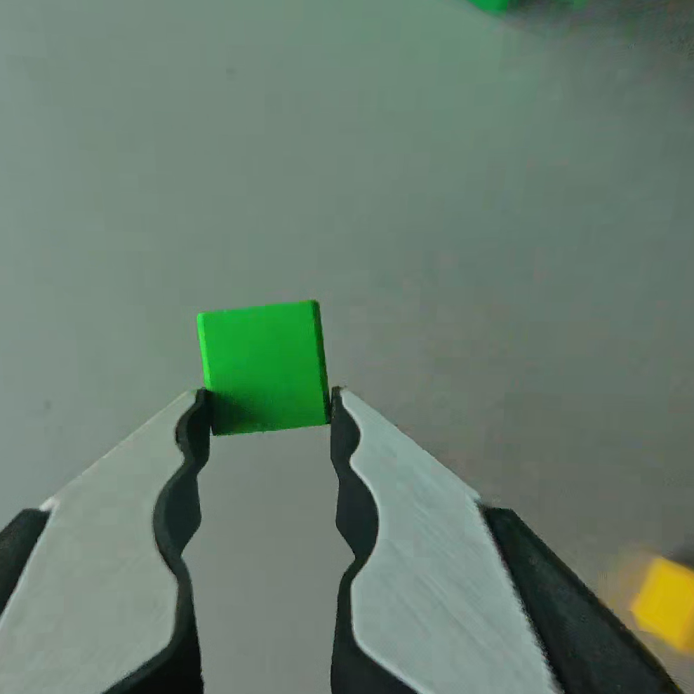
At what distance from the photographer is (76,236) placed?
0.214 metres

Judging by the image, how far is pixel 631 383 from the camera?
0.769 ft

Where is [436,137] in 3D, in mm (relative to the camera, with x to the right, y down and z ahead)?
(30, -73, 234)

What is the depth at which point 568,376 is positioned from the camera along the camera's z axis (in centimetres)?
23.2

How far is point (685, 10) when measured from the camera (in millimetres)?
250

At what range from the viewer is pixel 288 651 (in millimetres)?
207

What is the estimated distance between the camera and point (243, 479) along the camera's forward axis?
0.696ft

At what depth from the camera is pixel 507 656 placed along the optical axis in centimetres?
6.8

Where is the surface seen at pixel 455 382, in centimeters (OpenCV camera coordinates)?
(4.0, 1.6, 22.6)

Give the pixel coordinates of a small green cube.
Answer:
[262, 363]

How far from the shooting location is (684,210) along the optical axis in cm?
24.3

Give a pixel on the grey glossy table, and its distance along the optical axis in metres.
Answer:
[39,145], 0.216 metres
